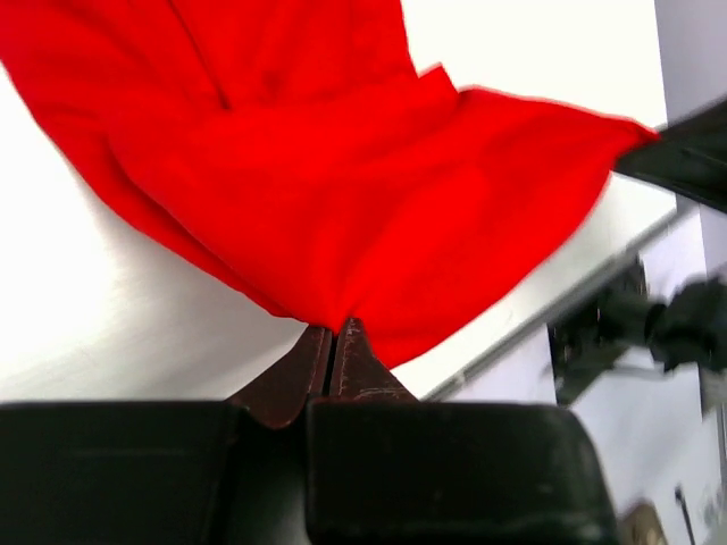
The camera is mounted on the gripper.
What is the distance between the camera and point column 260, row 391?
1. 29.9 cm
2. 8.5 cm
3. 15.9 cm
4. 4.5 cm
2

How far would I have to move to get from point column 375, row 32 to point column 193, row 22 in a straight line?
1. 60.9 cm
2. 13.3 cm
3. 28.4 cm
4. 130.4 cm
2

I'm trying to tell which is farther from the camera, point column 375, row 32 or point column 575, row 99.
1. point column 575, row 99
2. point column 375, row 32
1

Which has the larger depth value, point column 331, row 97 or point column 193, row 22?
1. point column 331, row 97
2. point column 193, row 22
1

Distance of point column 247, row 399 from the lens?
1. 8.0 cm
2. 11.3 cm
1

How far is point column 23, row 315 from me, looking through this camera?
1. 12.3 cm
2. 23.4 cm
3. 6.4 cm
4. 3.4 cm
2

